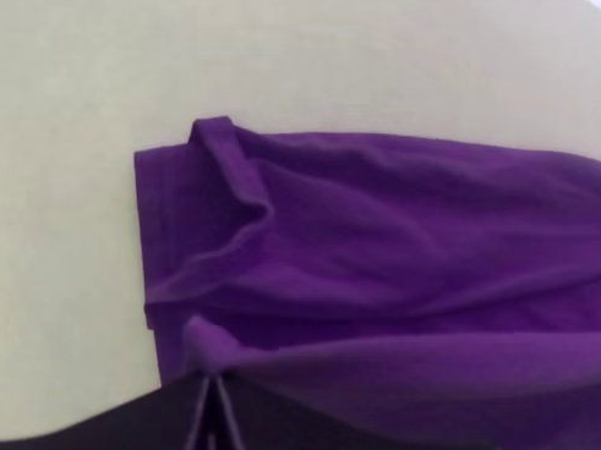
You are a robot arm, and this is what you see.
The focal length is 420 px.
range delta the spot at pixel column 437, row 0 minus the spot at pixel column 272, row 151:
6.3 cm
est. distance the t-shirt at column 436, row 240 to the spot at pixel column 437, row 0:
18.9 cm
direct distance the spot at pixel column 107, row 131–the spot at pixel column 5, row 314:
12.3 cm
the t-shirt at column 436, row 240 depth estimate:
23.4 cm
closest to lens, the spot at pixel column 497, row 54 or the spot at pixel column 107, row 131:
the spot at pixel column 107, row 131
the spot at pixel column 497, row 54 → the spot at pixel column 272, row 151 length:
21.0 cm
lens-to-spot at pixel column 74, row 71 distance:
21.8 cm
the spot at pixel column 74, row 71 → the spot at pixel column 89, row 124 length:
3.9 cm
